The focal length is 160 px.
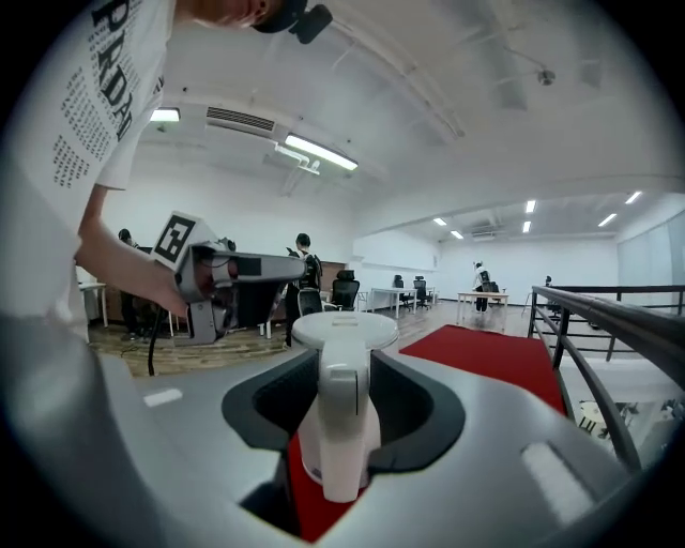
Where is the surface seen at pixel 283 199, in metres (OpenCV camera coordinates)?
(-1.255, -1.509, 2.983)

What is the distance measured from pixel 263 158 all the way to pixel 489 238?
694.3 cm

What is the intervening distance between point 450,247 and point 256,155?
6727mm

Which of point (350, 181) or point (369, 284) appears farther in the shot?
point (369, 284)

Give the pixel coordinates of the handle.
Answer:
[340, 428]

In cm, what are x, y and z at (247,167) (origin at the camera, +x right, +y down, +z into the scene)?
(-180.8, -198.2, 240.6)

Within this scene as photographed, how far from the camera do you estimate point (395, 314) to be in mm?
4143

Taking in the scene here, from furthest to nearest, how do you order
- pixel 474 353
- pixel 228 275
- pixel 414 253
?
pixel 414 253 > pixel 474 353 > pixel 228 275

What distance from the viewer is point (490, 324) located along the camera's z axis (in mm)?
2842

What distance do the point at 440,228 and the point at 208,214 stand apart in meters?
6.97

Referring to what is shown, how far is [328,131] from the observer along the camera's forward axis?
6.478ft

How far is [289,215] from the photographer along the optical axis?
10.108 ft

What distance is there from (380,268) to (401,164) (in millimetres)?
2773

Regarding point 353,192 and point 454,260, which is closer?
point 353,192

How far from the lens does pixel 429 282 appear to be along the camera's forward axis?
5689 mm

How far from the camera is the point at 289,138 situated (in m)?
1.58

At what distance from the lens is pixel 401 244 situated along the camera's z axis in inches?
196.04

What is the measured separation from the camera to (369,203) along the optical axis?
3487 mm
